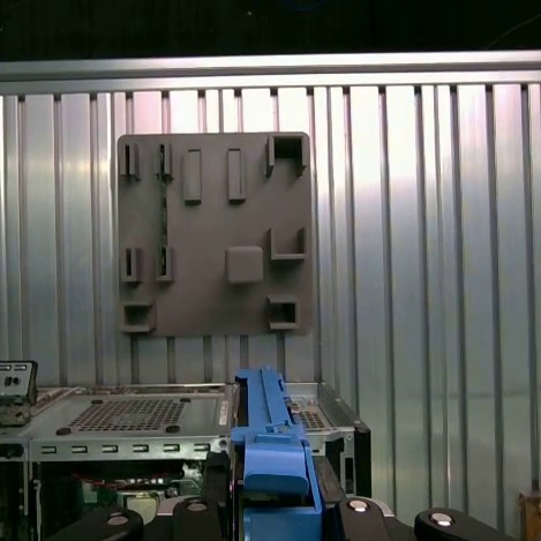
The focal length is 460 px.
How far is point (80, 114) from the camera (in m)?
0.50
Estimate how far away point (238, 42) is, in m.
1.31
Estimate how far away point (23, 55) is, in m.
1.30
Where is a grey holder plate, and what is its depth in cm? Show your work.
Position in the image: (202, 204)
Edges: (214, 135), (217, 333)
Span in pixels = √((217 - 214)² + (333 - 135)²) = 198 px
Actual span ≈ 21.2 cm
Distance from the camera = focal length · actual span / span in pixels = 460 · 21.2 / 198 = 49.3 cm
